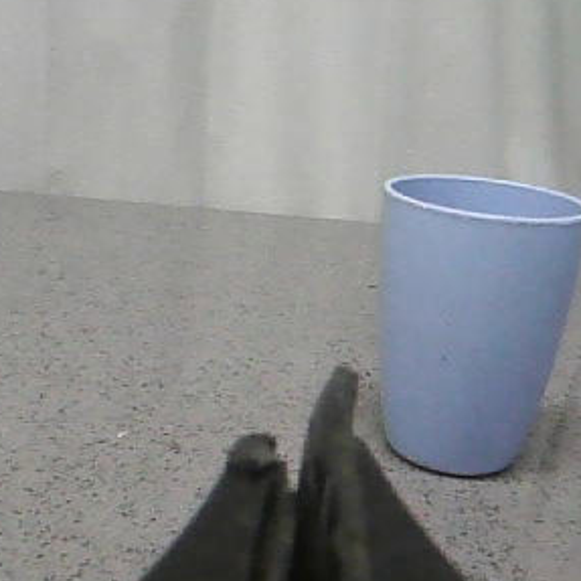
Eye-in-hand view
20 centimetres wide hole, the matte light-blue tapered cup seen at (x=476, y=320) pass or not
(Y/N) Y
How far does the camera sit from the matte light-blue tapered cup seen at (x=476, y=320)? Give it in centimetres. 35.5
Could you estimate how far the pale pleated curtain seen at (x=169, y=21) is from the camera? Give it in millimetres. 746
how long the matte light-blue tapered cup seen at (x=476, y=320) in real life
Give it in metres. 0.123
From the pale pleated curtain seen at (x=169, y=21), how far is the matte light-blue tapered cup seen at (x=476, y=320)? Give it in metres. 0.474
